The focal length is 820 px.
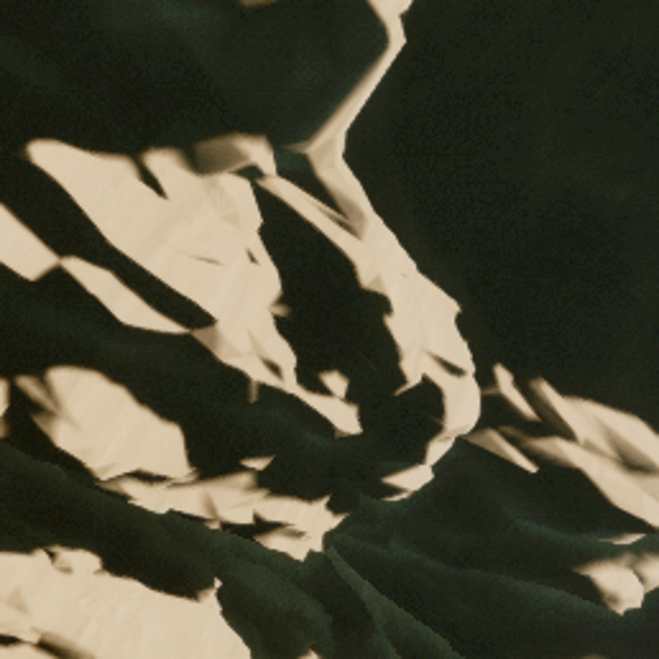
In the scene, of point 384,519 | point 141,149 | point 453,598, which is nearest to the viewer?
point 141,149

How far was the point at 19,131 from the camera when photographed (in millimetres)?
10579

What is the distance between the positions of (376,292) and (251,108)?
4046 mm

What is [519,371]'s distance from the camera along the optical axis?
20263 mm

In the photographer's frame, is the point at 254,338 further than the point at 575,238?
No

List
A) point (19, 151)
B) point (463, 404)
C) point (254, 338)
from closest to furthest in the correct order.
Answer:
1. point (19, 151)
2. point (254, 338)
3. point (463, 404)

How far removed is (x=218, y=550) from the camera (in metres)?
23.1

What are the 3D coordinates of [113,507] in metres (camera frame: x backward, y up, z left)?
(-16.90, -3.38, 4.05)

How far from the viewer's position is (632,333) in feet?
68.1

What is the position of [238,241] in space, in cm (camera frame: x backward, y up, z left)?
(-1358, 148, 139)

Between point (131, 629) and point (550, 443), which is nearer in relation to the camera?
point (131, 629)

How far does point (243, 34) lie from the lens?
9.99m

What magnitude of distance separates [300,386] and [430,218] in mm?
6685

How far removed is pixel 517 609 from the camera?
26.6 meters

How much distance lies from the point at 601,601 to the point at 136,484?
15.5 metres

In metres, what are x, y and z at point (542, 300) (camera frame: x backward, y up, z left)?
(-20.95, 0.81, -5.70)

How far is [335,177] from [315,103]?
264cm

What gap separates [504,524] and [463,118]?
37.1ft

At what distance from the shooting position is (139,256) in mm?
11511

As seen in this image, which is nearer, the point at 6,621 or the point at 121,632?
the point at 6,621

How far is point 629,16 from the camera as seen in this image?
18437 mm

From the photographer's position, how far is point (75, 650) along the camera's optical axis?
14.0m

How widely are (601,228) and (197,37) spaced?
14223 millimetres
